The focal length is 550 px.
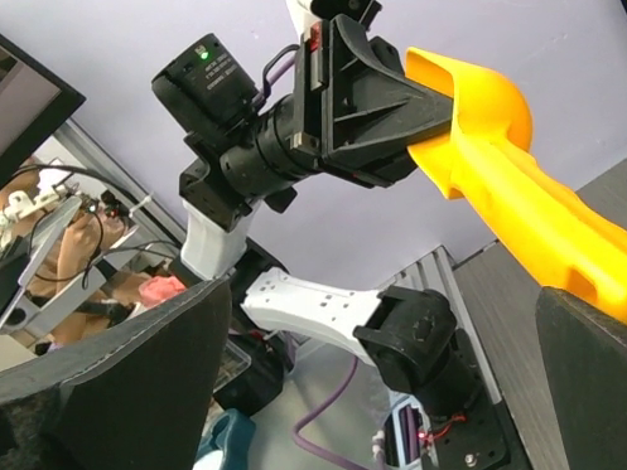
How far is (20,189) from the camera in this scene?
783mm

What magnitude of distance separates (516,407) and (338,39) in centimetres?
38.4

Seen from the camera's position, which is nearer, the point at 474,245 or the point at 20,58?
the point at 20,58

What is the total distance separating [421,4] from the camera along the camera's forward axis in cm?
67.9

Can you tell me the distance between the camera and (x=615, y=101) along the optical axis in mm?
718

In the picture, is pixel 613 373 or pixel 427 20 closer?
pixel 613 373

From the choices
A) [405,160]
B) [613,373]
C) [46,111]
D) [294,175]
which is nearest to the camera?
[613,373]

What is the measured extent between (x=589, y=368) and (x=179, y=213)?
2.488ft

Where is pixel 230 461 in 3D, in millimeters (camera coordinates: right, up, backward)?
(-106, -296, -730)

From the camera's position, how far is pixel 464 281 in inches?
28.65

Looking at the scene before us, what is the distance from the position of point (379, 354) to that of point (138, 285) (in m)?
1.166

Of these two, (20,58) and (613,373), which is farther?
(20,58)

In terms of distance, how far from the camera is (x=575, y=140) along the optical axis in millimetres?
748

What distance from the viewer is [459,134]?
204 mm

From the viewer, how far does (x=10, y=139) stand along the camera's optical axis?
27.90 inches

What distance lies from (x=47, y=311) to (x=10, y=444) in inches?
30.74

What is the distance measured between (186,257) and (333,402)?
0.272 metres

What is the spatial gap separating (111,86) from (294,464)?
0.536 m

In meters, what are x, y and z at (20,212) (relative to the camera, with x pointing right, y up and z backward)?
(-0.351, 0.028, -0.715)

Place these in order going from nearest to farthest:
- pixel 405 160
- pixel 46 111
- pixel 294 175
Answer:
pixel 405 160 → pixel 294 175 → pixel 46 111

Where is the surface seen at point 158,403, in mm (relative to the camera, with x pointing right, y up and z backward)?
(-30, -34, -113)

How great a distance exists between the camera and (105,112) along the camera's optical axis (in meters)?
0.763

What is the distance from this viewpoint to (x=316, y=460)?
2.164 feet
